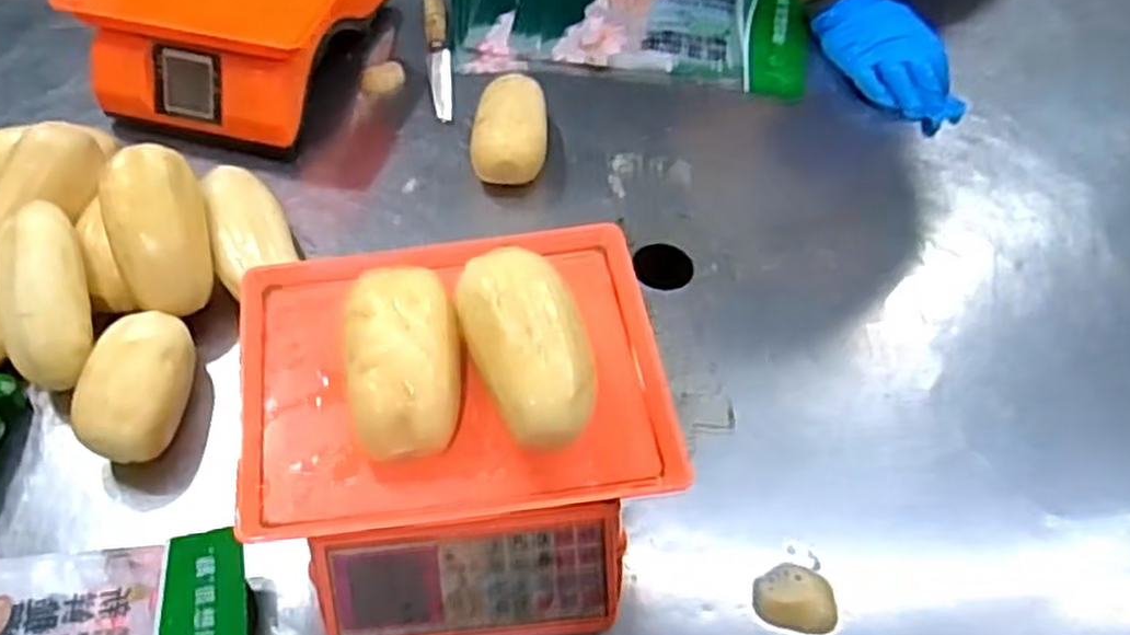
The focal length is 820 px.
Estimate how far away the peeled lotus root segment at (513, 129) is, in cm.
84.8
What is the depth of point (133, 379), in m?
0.667
